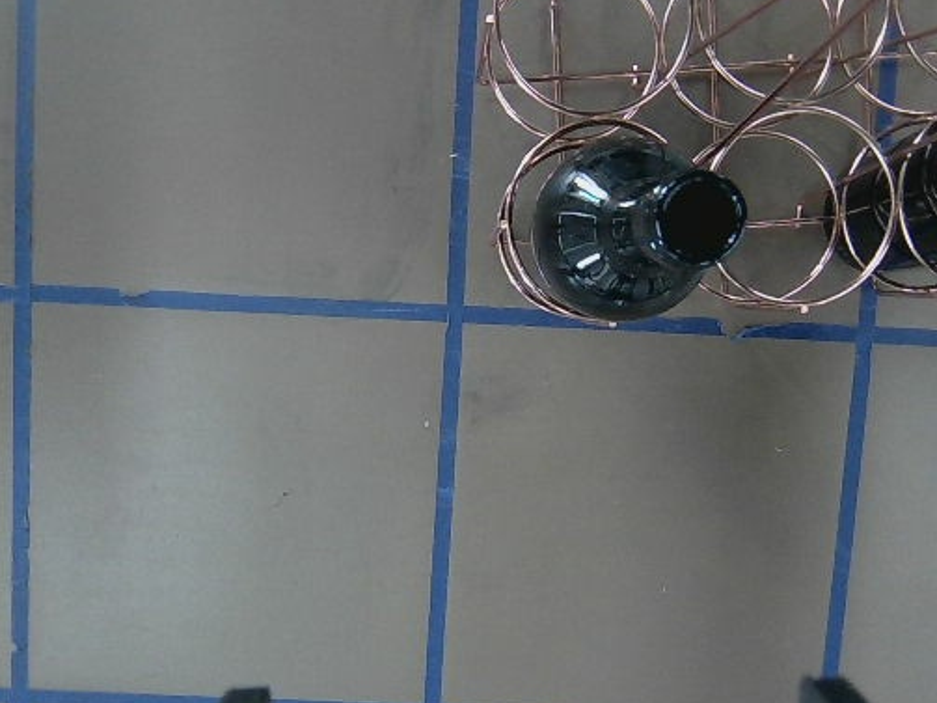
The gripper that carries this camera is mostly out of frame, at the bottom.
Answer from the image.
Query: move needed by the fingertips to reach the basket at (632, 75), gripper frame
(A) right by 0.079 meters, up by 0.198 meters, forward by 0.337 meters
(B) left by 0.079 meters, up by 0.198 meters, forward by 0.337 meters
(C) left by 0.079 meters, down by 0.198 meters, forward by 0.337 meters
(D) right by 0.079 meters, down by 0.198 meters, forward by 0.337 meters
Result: (A) right by 0.079 meters, up by 0.198 meters, forward by 0.337 meters
